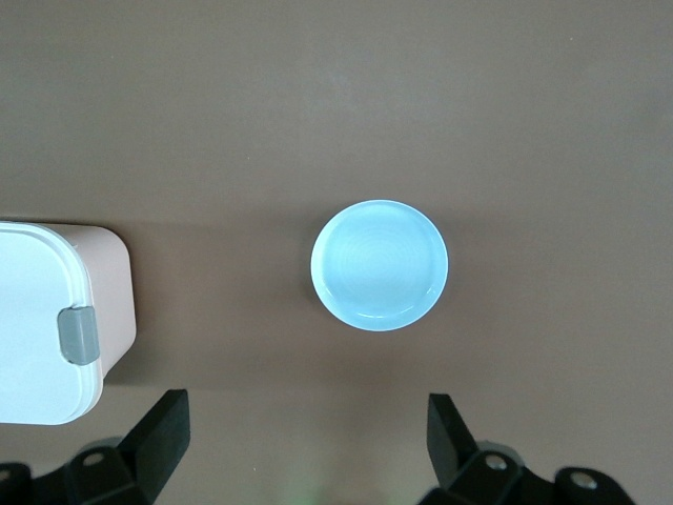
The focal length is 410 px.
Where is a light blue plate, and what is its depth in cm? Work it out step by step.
Position in the image: (380, 260)
Edges: (332, 218), (426, 312)
Size in the image = sqrt((426 - 332)^2 + (312 - 218)^2) = 133 px
Actual size ≈ 18.3 cm
Depth = focal length * actual size / size in the image = 410 * 18.3 / 133 = 56.4 cm
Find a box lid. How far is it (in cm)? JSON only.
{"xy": [49, 355], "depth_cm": 44.2}
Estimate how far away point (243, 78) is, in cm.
51.6
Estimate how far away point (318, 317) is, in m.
0.591
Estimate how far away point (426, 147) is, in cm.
52.7
